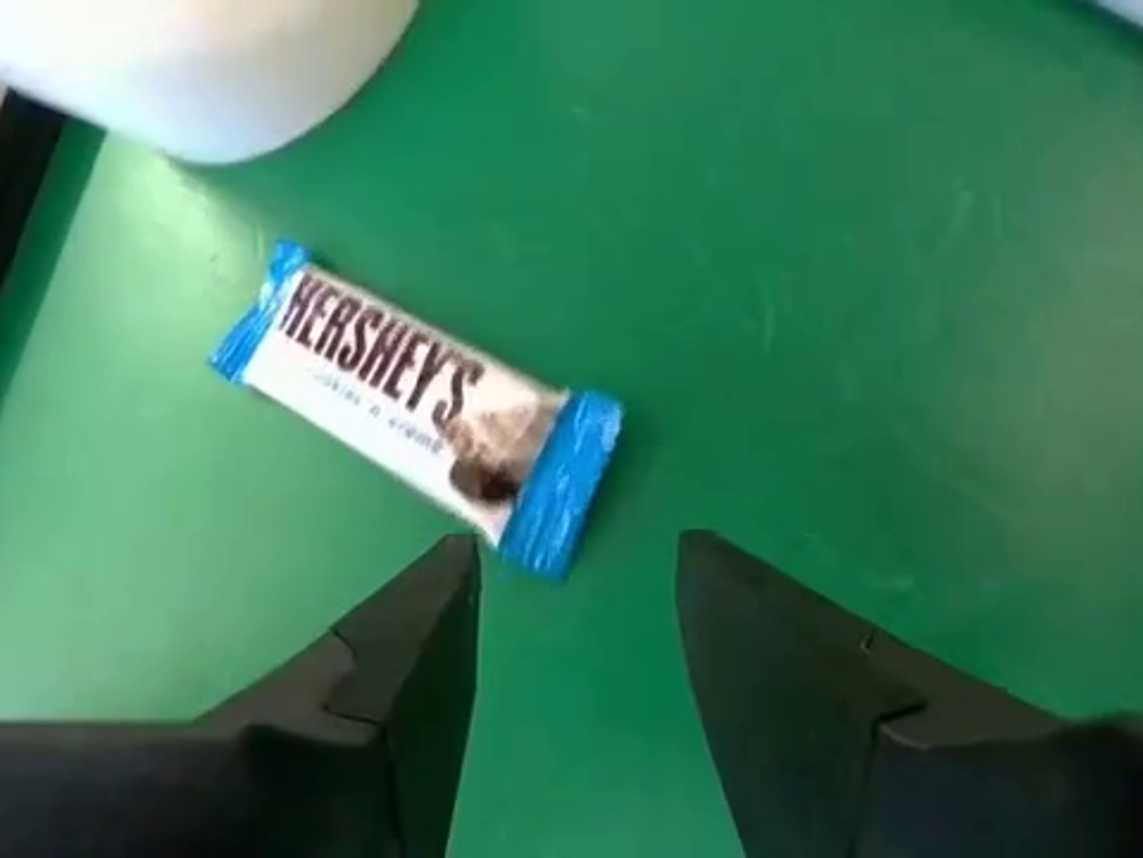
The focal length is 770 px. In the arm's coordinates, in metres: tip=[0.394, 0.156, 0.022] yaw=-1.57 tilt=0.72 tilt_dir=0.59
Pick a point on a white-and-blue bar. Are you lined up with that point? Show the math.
White-and-blue bar: at (420, 406)
Spot straight below the gripper: (645, 579)
Gap right in the image ~ -0.041 m
Gap up in the image ~ 0.033 m
Image right, in the arm's axes = (cos(yaw), sin(yaw)) = (cos(-1.57), sin(-1.57)) = (0.001, -1.000)
Image up, in the arm's axes = (-sin(yaw), cos(yaw)) = (1.000, 0.001)
Move = gap right * image right + gap up * image up = -0.041 * (0.001, -1.000) + 0.033 * (1.000, 0.001) = (0.033, 0.041) m
Goal = tip + move = (0.394, 0.156) + (0.033, 0.041) = (0.427, 0.197) m
Distance to move = sqrt(0.033**2 + 0.041**2) = 0.053 m
Lined up (within 0.02 m)? 0.053 >= 0.02, so no
